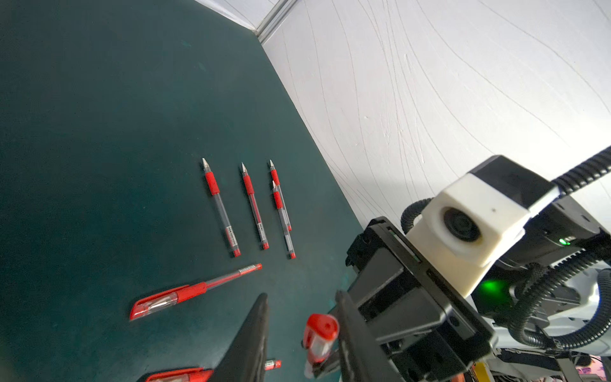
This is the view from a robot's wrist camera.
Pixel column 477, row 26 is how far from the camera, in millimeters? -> 473
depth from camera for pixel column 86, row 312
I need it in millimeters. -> 163
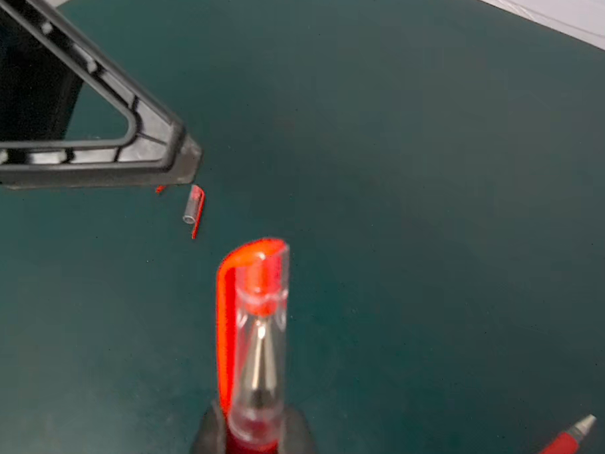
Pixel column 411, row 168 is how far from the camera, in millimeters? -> 437
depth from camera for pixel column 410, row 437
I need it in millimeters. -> 321
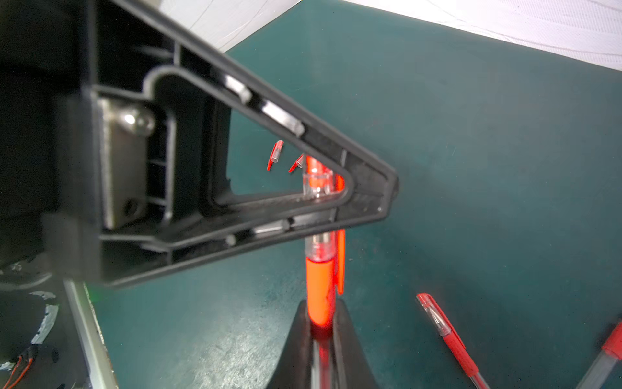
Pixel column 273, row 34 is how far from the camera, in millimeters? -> 537
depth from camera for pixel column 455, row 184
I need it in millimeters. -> 276
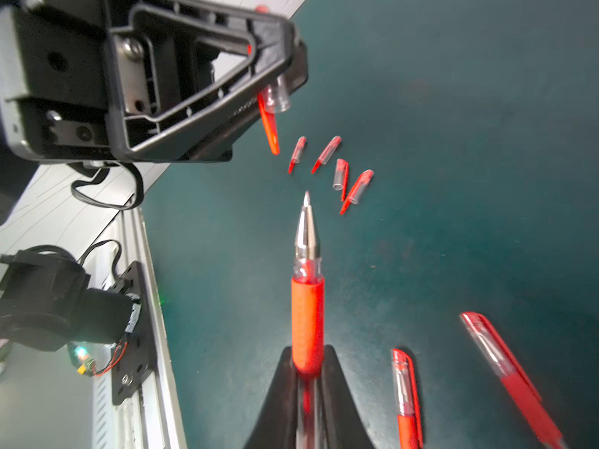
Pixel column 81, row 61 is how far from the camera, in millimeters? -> 99
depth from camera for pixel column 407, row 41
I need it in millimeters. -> 328
